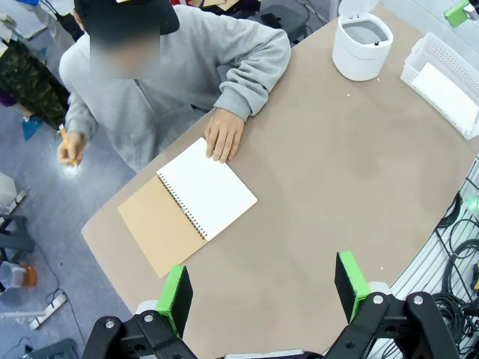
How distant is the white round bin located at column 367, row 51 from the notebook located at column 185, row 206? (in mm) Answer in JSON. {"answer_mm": 553}
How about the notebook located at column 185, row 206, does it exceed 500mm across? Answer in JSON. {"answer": false}
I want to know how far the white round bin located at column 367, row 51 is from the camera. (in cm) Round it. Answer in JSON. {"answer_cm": 53}
